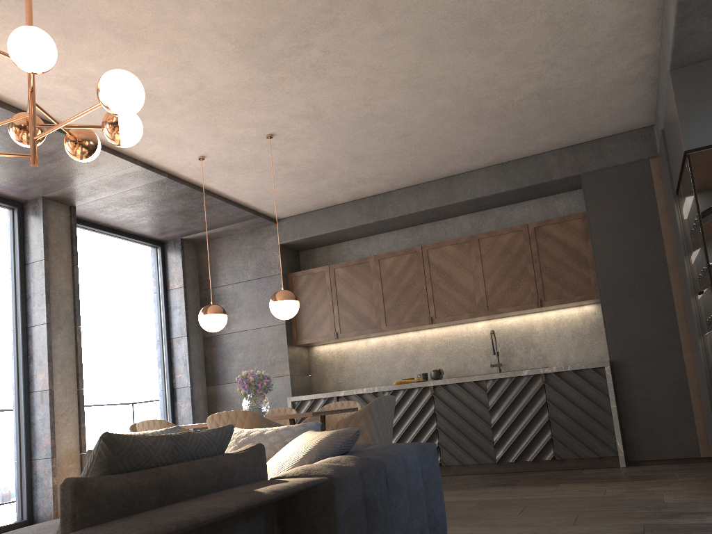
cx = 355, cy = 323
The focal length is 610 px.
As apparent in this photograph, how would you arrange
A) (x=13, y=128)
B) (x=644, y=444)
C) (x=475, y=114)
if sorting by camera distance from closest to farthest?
1. (x=13, y=128)
2. (x=475, y=114)
3. (x=644, y=444)

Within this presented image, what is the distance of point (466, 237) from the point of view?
6447mm

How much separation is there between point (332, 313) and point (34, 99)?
4.40 meters

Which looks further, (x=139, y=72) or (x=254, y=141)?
(x=254, y=141)

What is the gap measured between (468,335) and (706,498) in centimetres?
322

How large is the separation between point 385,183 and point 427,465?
14.0 ft

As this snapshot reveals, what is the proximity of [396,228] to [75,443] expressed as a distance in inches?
159

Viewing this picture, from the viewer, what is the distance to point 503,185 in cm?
619

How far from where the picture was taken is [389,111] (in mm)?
4864

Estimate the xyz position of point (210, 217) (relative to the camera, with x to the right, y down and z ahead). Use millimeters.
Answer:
(-1614, -1175, 6803)

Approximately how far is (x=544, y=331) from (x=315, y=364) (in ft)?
8.93

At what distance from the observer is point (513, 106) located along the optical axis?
16.4 ft

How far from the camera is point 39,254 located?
5.67 m

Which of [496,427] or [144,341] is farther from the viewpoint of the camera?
[144,341]

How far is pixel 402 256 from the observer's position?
673cm

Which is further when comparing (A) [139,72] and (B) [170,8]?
(A) [139,72]

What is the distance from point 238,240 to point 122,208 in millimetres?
1566

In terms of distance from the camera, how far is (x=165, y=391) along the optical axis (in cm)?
724

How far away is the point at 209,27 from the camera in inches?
142

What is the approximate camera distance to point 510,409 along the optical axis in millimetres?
5909

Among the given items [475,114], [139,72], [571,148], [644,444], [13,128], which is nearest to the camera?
[13,128]

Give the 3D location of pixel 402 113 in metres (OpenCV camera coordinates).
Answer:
(0.38, -1.68, 4.93)

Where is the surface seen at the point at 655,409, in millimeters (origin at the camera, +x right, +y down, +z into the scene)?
(2654, 762, 5445)
